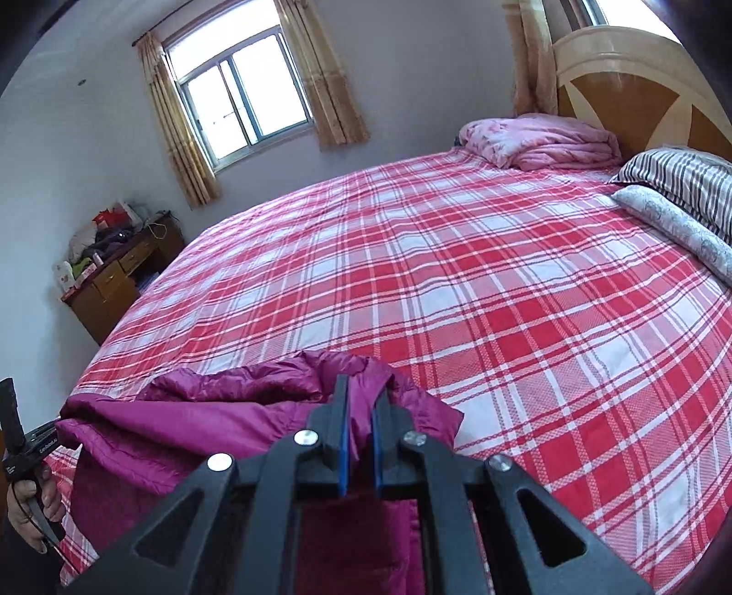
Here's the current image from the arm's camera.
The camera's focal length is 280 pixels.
<question>Find the folded pink quilt and give the pixel.</question>
<answer>column 540, row 139</answer>
